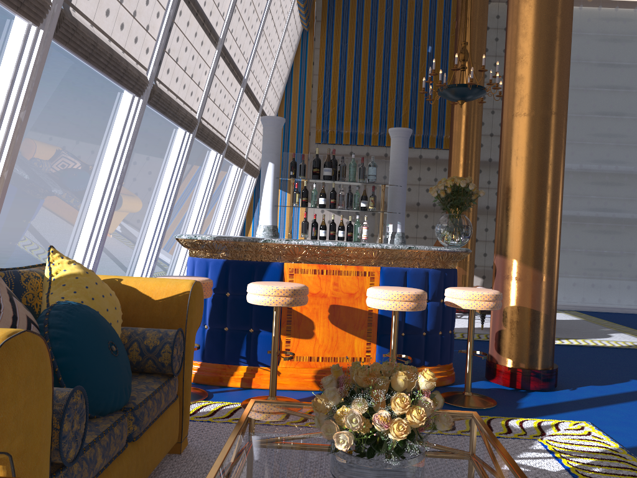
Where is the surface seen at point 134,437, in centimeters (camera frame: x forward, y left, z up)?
(206, 73, -72)

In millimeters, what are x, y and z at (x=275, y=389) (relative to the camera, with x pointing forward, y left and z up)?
(3504, 350, -917)

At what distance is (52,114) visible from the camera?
2220 cm

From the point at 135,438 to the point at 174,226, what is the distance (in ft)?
84.9

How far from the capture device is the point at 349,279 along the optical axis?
3.97m

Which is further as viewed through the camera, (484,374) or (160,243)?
(160,243)

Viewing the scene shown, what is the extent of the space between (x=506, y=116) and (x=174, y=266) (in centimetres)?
2496

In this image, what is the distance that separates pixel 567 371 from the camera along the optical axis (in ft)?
16.3

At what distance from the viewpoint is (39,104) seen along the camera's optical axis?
21875mm

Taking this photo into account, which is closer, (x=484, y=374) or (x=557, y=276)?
(x=557, y=276)

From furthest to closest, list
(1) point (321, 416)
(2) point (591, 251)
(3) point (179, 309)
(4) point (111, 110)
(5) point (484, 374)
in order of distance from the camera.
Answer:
(4) point (111, 110) > (2) point (591, 251) > (5) point (484, 374) > (3) point (179, 309) > (1) point (321, 416)

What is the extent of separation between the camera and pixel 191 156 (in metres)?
27.1

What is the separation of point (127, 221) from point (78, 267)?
2405 cm

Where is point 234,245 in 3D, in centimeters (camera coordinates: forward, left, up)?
(386, 67, 0)

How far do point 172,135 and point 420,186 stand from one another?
1868 centimetres

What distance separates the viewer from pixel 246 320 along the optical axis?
3.90 metres

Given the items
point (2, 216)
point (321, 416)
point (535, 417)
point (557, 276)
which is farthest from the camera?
point (2, 216)

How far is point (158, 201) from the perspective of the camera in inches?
332

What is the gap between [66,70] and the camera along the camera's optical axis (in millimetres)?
22724

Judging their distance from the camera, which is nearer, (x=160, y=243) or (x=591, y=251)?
(x=160, y=243)

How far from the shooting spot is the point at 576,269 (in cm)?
1032

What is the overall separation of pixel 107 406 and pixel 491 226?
9.46 m

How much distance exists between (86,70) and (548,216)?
77.7ft
